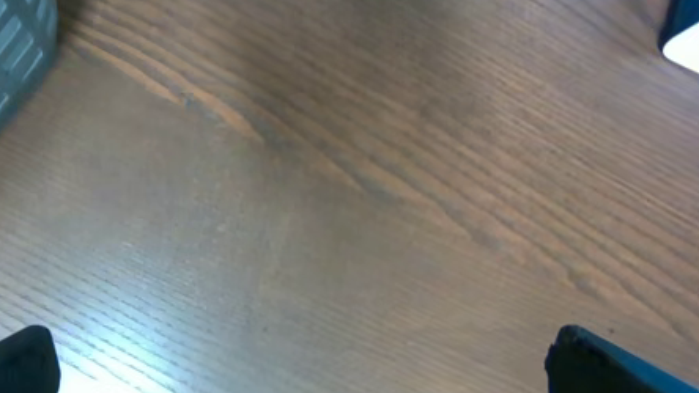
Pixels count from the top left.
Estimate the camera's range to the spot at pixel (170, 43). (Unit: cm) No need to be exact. approximately 33 centimeters
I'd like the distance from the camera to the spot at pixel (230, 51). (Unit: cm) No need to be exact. approximately 34 centimeters
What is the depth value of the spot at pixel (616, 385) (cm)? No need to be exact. approximately 8 centimeters
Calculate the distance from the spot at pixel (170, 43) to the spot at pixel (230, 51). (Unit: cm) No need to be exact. approximately 4 centimeters
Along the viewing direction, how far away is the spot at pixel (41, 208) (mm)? approximately 307 millimeters
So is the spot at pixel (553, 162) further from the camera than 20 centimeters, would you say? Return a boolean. true
